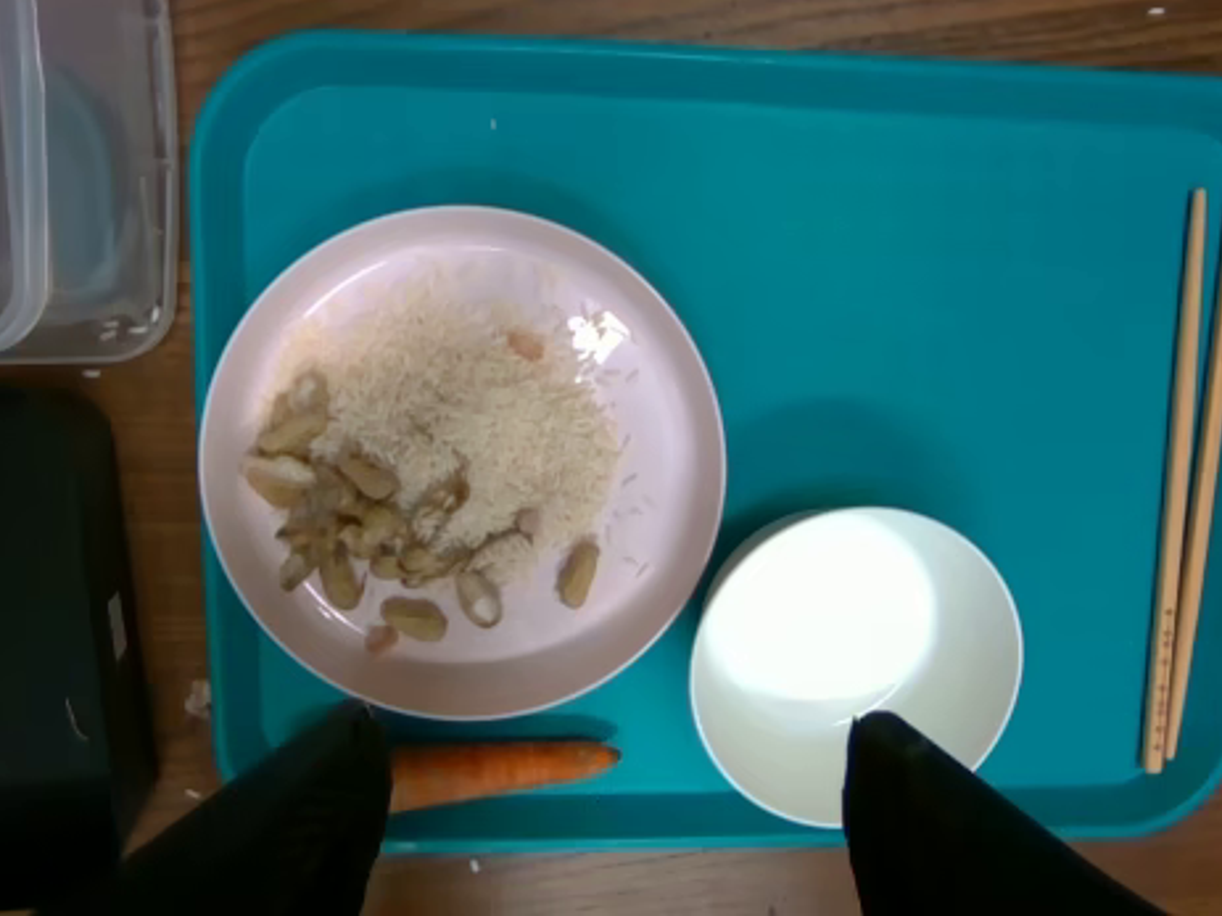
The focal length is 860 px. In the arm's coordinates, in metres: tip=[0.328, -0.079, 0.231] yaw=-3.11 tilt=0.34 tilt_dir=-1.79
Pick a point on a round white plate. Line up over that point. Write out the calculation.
Round white plate: at (492, 254)
Where the gripper would land: (565, 456)
Offset right in the picture ≈ -0.026 m
Offset up in the picture ≈ 0.074 m
Picture right, in the arm's axes = (cos(yaw), sin(yaw)) = (cos(-3.11), sin(-3.11)) = (-1.000, -0.032)
Picture up, in the arm's axes = (-sin(yaw), cos(yaw)) = (0.032, -1.000)
Move = offset right × picture right + offset up × picture up = -0.026 × (-1.000, -0.032) + 0.074 × (0.032, -1.000) = (0.028, -0.073) m
Goal = tip + move = (0.328, -0.079) + (0.028, -0.073) = (0.356, -0.152) m
Distance to move = √(0.028² + (-0.073)²) = 0.078 m
Lined up already (within 0.02 m)? 0.078 ≥ 0.02, so no
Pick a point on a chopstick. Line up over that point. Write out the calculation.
Chopstick: at (1183, 392)
Where the gripper would land: (565, 456)
Offset right in the picture ≈ 0.246 m
Offset up in the picture ≈ 0.024 m
Picture right, in the arm's axes = (cos(yaw), sin(yaw)) = (cos(-3.11), sin(-3.11)) = (-1.000, -0.032)
Picture up, in the arm's axes = (-sin(yaw), cos(yaw)) = (0.032, -1.000)
Move = offset right × picture right + offset up × picture up = 0.246 × (-1.000, -0.032) + 0.024 × (0.032, -1.000) = (-0.245, -0.032) m
Goal = tip + move = (0.328, -0.079) + (-0.245, -0.032) = (0.083, -0.111) m
Distance to move = √((-0.245)² + (-0.032)²) = 0.247 m
Lined up already (within 0.02 m)? 0.247 ≥ 0.02, so no
